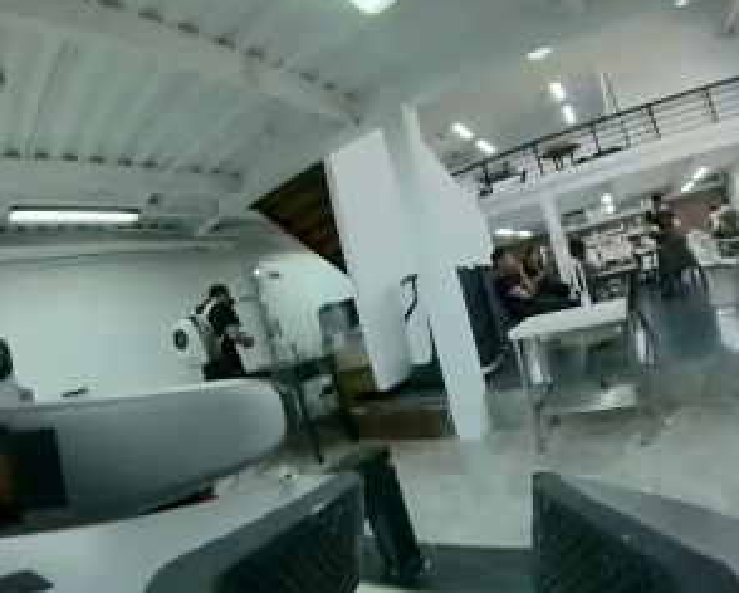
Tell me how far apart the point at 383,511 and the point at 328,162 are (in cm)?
334.7

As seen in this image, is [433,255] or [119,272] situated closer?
[433,255]

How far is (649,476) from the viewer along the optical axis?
139.7 cm

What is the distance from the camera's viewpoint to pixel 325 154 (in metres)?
3.379

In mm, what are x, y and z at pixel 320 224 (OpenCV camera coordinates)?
(-609, -871, 4646)

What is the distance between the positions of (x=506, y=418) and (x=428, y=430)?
2.179 feet

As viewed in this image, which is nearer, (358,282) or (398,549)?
(398,549)

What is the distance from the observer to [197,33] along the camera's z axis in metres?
1.897

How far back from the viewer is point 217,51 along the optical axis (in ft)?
6.667

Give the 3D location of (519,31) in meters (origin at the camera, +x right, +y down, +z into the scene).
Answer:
(0.951, -1.821, 2.127)

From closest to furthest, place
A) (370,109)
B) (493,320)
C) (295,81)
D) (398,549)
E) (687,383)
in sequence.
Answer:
(398,549) → (687,383) → (295,81) → (370,109) → (493,320)

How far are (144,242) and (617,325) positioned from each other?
4760 millimetres

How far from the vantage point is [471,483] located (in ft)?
6.473

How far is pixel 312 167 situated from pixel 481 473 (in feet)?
10.622

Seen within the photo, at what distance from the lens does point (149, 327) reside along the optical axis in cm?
429.8

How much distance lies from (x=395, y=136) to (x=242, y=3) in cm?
141.5

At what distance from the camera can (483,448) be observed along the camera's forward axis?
235.2cm

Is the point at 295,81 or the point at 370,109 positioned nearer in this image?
the point at 295,81

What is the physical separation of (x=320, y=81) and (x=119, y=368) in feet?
12.118

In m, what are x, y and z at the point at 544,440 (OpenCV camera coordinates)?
(1.078, 0.930, 2.148)

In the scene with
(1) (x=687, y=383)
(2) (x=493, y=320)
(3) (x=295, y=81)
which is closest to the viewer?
(1) (x=687, y=383)

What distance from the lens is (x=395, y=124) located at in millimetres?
2765

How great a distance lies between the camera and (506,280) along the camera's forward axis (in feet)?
10.795
